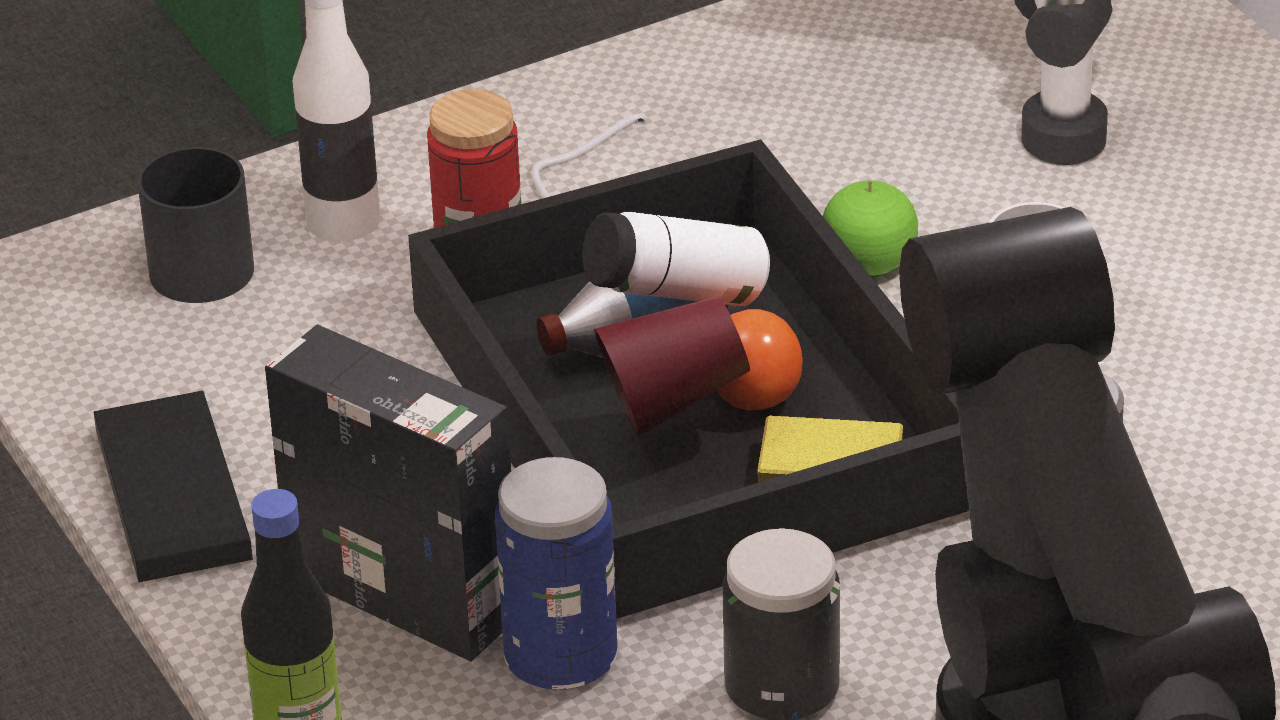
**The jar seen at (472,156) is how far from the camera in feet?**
10.4 feet

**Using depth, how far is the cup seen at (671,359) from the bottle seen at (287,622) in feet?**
1.4 feet

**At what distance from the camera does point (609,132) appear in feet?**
11.1 feet

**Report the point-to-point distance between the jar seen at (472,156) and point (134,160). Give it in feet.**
5.4 feet

